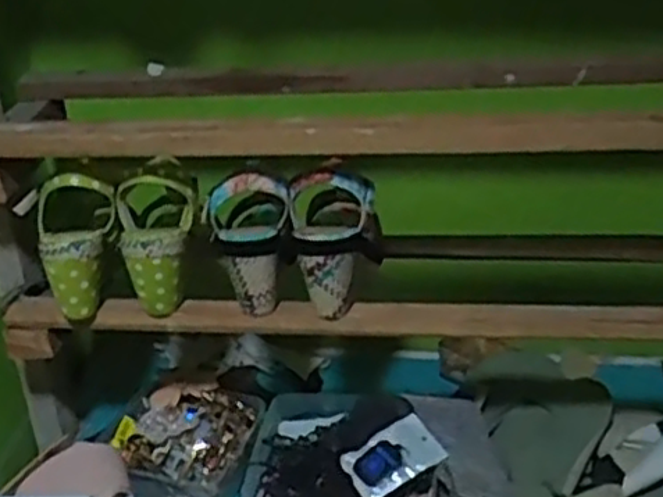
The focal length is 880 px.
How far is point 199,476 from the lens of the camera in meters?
0.94

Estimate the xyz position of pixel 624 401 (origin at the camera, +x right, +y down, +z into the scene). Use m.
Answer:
(0.358, 0.188, 1.095)

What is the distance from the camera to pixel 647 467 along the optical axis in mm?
926

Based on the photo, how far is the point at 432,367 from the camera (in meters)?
1.18

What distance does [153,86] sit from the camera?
0.92 metres

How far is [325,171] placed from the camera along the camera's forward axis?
2.663ft

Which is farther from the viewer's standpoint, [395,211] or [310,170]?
[395,211]

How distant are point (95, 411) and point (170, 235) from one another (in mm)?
422

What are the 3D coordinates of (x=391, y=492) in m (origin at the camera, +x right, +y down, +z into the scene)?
(0.061, 0.249, 0.900)

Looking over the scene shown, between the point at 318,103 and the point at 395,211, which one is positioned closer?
the point at 318,103

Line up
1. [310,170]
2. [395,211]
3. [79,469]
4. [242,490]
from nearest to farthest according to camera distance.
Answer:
1. [79,469]
2. [310,170]
3. [242,490]
4. [395,211]

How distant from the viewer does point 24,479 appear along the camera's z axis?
0.76 metres

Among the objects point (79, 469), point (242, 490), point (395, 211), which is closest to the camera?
point (79, 469)

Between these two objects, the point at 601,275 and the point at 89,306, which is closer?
the point at 89,306

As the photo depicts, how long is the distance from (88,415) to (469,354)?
0.50 metres

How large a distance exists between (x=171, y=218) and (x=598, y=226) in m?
0.50

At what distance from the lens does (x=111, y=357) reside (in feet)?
4.04

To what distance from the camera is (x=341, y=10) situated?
3.990ft

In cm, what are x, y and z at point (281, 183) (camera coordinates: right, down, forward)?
(-4.9, -6.4, 86.3)

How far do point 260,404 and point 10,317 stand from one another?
0.989 ft

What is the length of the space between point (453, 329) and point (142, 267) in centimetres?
30.4

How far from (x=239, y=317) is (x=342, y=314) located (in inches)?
4.02

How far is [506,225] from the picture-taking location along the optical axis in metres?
1.08
